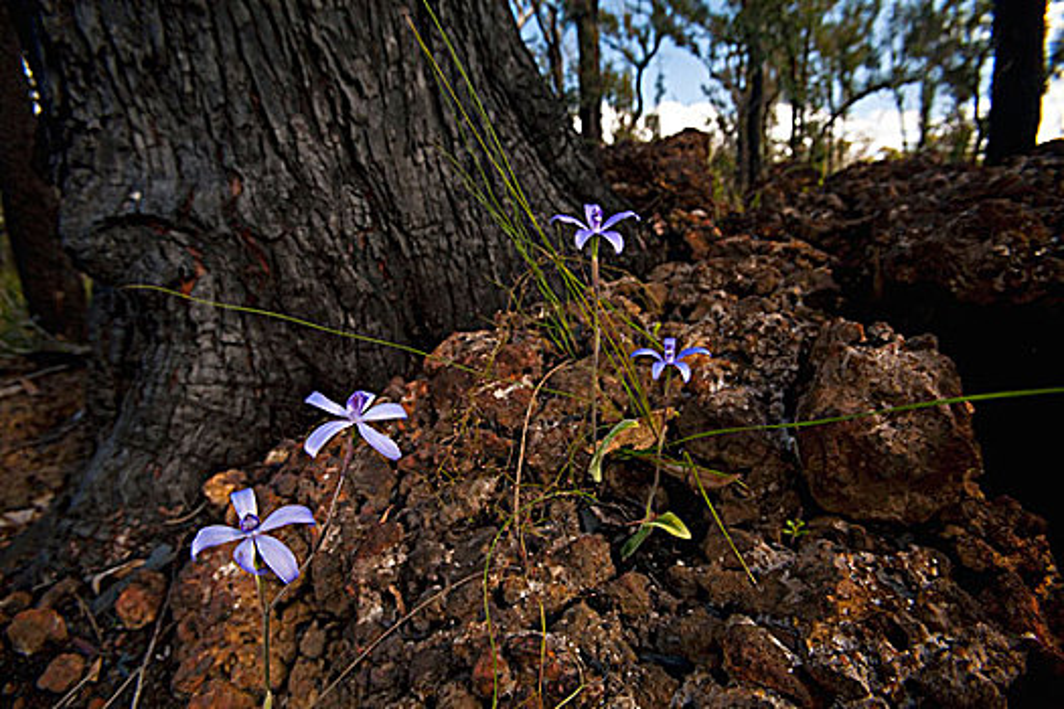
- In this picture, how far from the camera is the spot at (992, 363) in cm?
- Approximately 39.2 centimeters.
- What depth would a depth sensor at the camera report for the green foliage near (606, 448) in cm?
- 34.8 centimeters from the camera.
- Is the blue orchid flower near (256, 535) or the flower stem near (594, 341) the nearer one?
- It's the blue orchid flower.
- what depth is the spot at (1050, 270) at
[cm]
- Roughly 38.3 centimeters.
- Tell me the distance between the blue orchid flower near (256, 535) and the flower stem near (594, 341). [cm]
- I get 21.8 centimeters.
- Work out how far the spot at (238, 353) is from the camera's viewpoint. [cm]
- The depth is 47.7 centimeters.
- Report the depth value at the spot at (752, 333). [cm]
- Depth: 44.5 centimeters.
